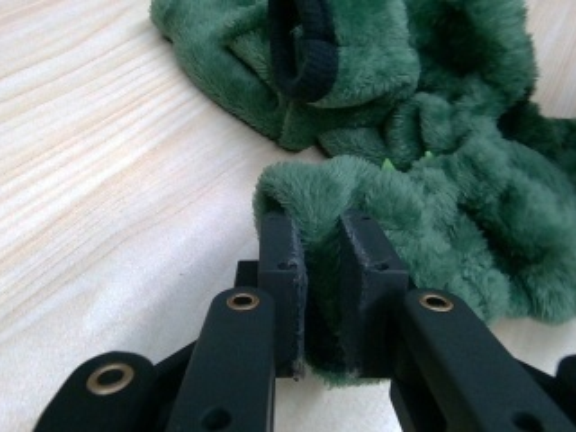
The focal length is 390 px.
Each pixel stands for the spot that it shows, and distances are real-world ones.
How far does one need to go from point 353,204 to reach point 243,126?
0.348 ft

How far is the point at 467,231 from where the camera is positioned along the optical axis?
0.132 metres

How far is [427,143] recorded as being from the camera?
15.2 cm

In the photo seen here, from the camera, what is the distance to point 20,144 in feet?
0.515

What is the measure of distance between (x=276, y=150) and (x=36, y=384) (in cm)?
12.5

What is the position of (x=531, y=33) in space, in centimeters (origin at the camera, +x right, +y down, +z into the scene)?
(17.8, -13.4, 28.7)

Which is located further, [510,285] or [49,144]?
[49,144]

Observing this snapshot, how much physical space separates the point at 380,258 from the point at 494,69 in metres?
0.105

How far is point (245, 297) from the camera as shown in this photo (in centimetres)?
7.1

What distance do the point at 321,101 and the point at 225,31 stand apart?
0.067 meters

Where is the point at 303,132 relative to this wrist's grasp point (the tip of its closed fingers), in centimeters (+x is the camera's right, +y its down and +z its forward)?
(-0.1, -4.4, 5.6)

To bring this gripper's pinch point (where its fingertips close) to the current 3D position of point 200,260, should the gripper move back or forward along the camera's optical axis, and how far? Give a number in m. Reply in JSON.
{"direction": "forward", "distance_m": 0.030}

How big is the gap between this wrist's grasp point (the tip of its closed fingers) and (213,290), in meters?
0.046

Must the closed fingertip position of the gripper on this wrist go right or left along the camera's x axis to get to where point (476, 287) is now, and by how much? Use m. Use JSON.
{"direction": "right", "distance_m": 0.047}

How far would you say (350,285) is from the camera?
79 millimetres

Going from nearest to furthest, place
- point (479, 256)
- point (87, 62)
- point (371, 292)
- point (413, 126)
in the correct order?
point (371, 292) → point (479, 256) → point (413, 126) → point (87, 62)

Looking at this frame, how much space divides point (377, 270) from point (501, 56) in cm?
10.9

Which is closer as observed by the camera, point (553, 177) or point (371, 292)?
point (371, 292)

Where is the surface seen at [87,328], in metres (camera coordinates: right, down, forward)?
(-0.065, 0.036, 0.124)

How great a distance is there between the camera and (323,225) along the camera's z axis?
8.7 cm

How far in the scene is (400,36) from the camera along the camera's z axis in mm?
137

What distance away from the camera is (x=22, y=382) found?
0.370 feet

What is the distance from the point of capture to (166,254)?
0.143 m

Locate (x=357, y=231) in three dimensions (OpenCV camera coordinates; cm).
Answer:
(1.5, 0.3, 8.3)

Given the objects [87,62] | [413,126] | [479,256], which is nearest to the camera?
[479,256]

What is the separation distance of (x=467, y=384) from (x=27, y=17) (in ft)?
0.829
